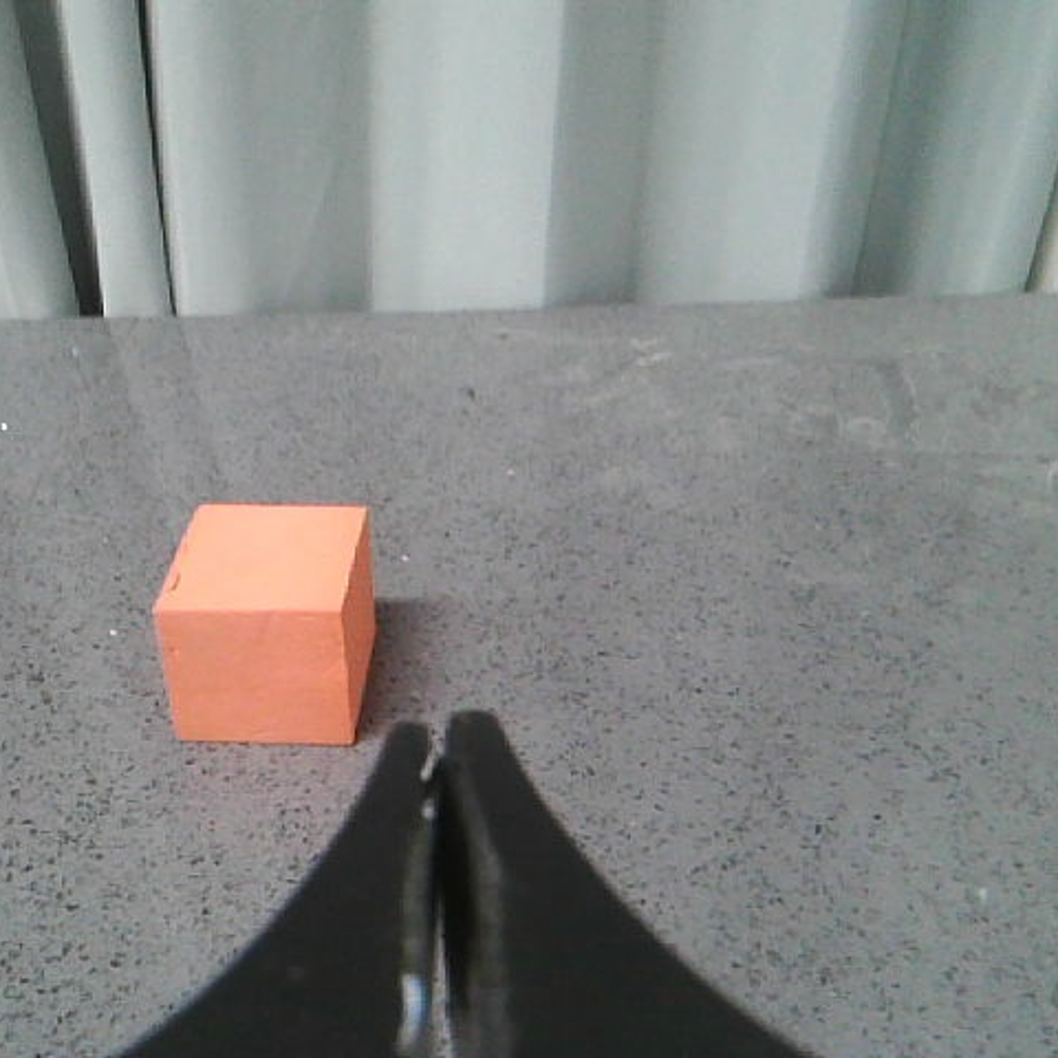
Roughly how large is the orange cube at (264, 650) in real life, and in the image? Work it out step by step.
True span: about 8.1 cm
Edge pixels: (264, 505), (264, 741)
Apparent span = 741 - 505 = 236 px
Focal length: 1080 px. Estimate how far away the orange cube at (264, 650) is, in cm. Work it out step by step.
Distance from the camera = focal length * true span / apparent span = 1080 * 8.1 / 236 = 37.1 cm
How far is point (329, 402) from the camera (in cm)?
57.5
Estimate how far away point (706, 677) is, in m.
0.395
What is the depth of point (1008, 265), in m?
0.662
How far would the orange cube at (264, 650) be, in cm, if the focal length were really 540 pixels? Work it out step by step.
Distance from the camera = focal length * true span / apparent span = 540 * 8.1 / 236 = 18.5 cm
